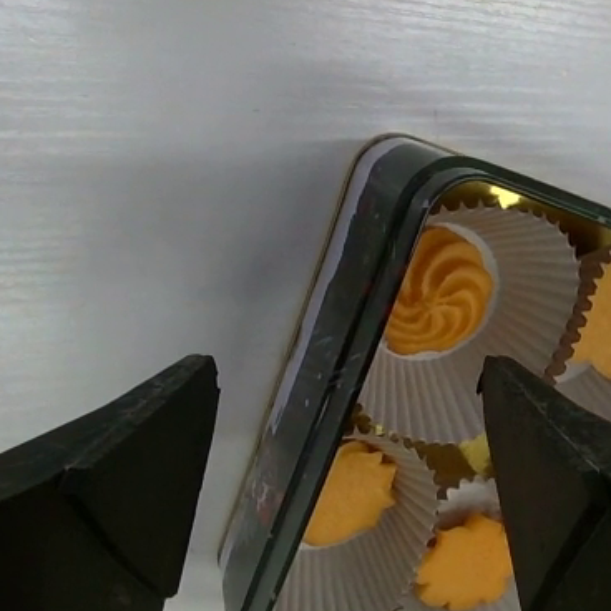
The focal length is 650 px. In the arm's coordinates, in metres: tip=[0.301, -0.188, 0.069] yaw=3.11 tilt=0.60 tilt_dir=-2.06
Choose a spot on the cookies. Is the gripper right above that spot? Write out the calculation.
Cookies: pixel (439, 293)
Going straight down, the gripper lands at: (331, 338)
Gap right in the picture ≈ 0.037 m
Gap up in the picture ≈ 0.001 m
Picture right, in the arm's axes = (cos(yaw), sin(yaw)) = (cos(3.11), sin(3.11)) = (-1.000, 0.032)
Picture up, in the arm's axes = (-sin(yaw), cos(yaw)) = (-0.032, -1.000)
Move = gap right * picture right + gap up * picture up = 0.037 * (-1.000, 0.032) + 0.001 * (-0.032, -1.000) = (-0.037, 0.000) m
Goal = tip + move = (0.301, -0.188) + (-0.037, 0.000) = (0.264, -0.188) m
Distance to move = sqrt((-0.037)^2 + 0.000^2) = 0.037 m
Lined up (within 0.02 m)? 0.037 >= 0.02, so no
